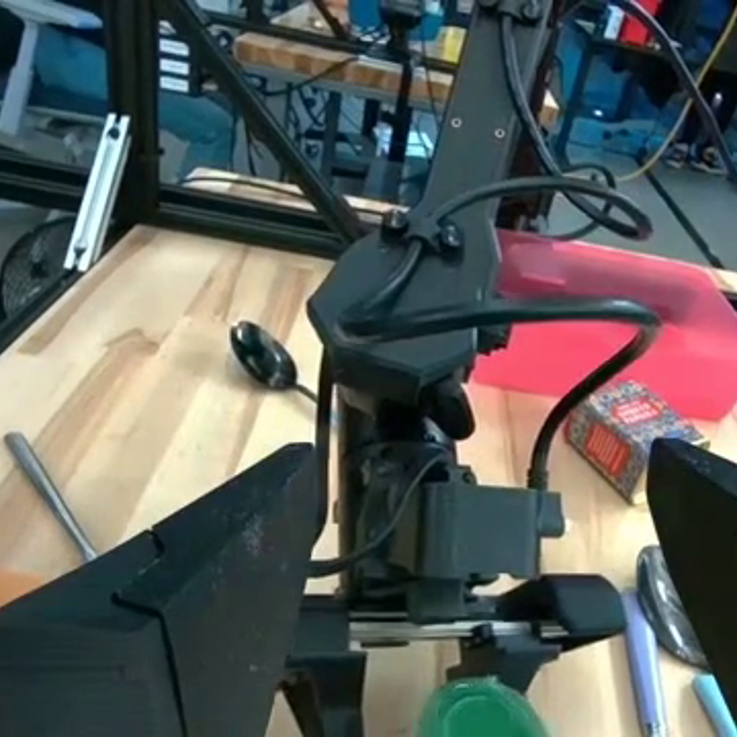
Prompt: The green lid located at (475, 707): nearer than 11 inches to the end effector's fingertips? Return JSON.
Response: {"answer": true}

